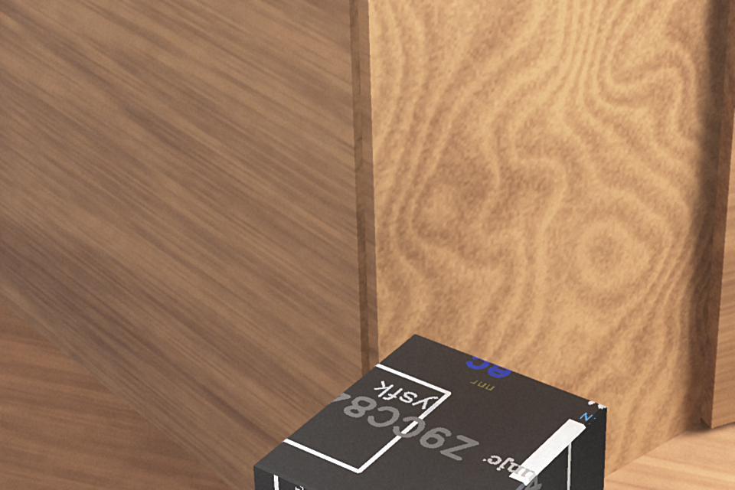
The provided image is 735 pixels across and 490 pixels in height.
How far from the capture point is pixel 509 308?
2.563 ft

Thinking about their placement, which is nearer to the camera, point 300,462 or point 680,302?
point 300,462

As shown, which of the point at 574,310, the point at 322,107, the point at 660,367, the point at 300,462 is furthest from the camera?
the point at 660,367

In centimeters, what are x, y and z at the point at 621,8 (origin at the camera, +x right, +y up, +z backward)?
(9.1, 8.5, -75.3)

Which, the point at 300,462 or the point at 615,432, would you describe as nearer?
the point at 300,462

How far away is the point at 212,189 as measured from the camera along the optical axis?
31.09 inches

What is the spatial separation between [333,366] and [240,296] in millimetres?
57

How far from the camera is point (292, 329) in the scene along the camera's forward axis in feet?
2.556

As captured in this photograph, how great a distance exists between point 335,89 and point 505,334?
0.137 m

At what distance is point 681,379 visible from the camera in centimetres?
87.3

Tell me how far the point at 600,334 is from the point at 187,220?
6.59 inches

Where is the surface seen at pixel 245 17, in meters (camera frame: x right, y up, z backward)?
(-0.042, 0.079, -0.728)

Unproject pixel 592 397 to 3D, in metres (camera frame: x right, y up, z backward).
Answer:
(0.090, -0.061, -0.838)

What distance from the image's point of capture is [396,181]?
71.4 cm

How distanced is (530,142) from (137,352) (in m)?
0.226

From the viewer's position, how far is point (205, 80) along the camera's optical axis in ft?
2.509

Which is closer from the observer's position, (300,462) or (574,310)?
(300,462)

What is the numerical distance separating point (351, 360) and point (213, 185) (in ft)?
0.292

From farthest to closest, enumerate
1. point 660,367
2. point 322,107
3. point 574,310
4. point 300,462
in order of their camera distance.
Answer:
point 660,367 > point 574,310 > point 322,107 > point 300,462

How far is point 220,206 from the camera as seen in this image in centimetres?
78.9

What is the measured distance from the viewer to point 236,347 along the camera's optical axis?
819 mm

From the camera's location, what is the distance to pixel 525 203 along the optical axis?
0.763m

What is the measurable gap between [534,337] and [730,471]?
0.125 m
